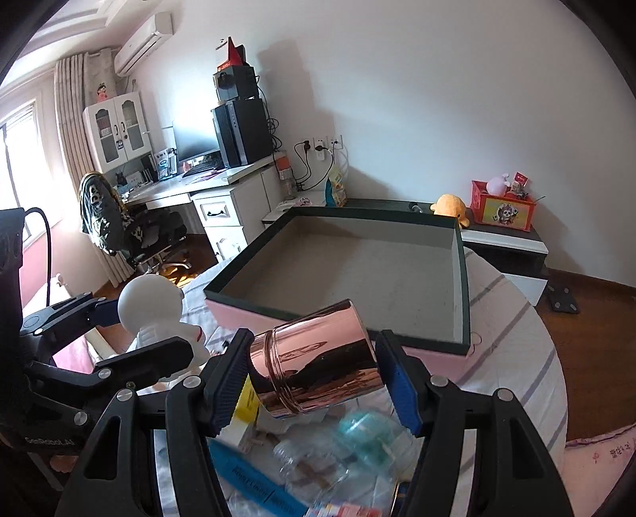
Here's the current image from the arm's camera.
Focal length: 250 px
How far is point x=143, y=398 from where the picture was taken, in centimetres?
About 6 cm
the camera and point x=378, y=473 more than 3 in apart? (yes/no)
Yes
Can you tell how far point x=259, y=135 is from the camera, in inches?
About 47 in
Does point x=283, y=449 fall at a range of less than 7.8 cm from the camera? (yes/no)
No
